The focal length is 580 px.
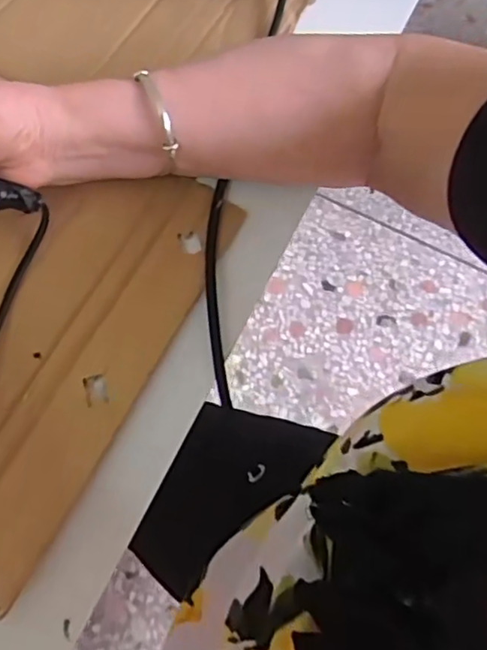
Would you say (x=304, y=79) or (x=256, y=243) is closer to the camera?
(x=304, y=79)

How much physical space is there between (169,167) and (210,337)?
0.303ft

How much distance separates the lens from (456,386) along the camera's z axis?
0.924ft

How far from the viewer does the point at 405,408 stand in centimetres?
29.1

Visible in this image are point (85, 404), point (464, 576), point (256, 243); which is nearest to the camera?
point (464, 576)

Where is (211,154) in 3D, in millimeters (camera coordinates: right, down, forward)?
(-17, -92, 301)

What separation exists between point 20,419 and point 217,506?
29.4 centimetres

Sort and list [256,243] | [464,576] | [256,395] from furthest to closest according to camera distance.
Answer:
[256,395], [256,243], [464,576]

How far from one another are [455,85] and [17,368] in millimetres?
259

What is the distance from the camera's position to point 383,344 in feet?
3.915

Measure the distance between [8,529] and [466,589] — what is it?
17.5 centimetres

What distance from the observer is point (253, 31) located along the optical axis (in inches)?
14.90

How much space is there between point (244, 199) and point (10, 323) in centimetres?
15.0

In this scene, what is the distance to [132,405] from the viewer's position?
0.957 feet

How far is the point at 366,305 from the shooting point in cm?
120.7

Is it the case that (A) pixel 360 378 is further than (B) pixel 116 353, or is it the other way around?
(A) pixel 360 378

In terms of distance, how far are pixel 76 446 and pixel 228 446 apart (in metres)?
0.275

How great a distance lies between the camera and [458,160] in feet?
0.935

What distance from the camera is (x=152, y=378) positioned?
29.9 centimetres

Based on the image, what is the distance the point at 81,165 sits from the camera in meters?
0.284

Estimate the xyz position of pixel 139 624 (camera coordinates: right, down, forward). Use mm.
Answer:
(-176, 426, 1004)

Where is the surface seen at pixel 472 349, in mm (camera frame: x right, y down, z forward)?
(400, 17, 1232)

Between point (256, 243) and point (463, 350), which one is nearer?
point (256, 243)
